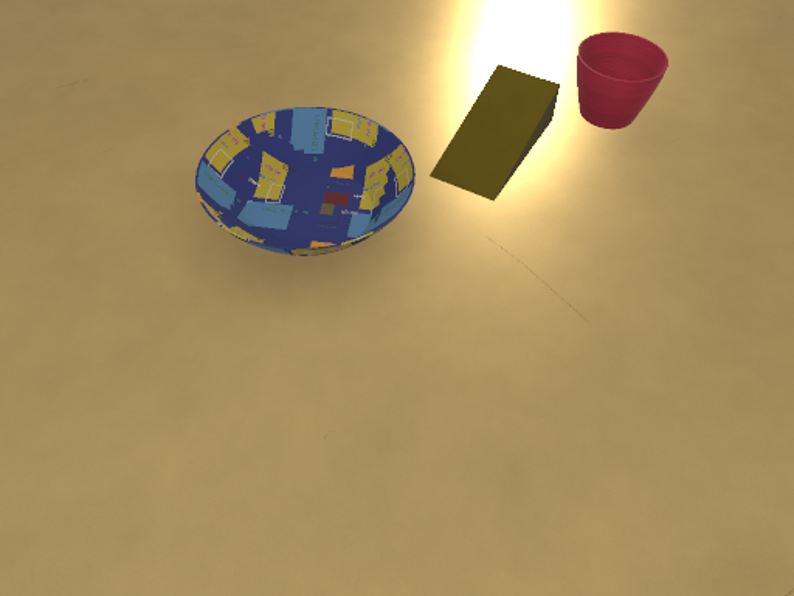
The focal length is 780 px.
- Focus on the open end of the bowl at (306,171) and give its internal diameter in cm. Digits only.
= 12.1
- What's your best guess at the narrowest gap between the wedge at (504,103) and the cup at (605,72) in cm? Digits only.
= 1.4
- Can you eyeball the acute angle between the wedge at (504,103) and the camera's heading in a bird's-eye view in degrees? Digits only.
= 27
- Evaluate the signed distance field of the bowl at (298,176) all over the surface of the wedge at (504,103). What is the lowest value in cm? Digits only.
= 3.3
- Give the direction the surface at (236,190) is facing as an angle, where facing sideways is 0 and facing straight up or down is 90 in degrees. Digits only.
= 43
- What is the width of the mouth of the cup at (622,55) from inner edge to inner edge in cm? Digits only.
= 5.6
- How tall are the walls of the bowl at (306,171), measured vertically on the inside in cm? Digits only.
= 2.8
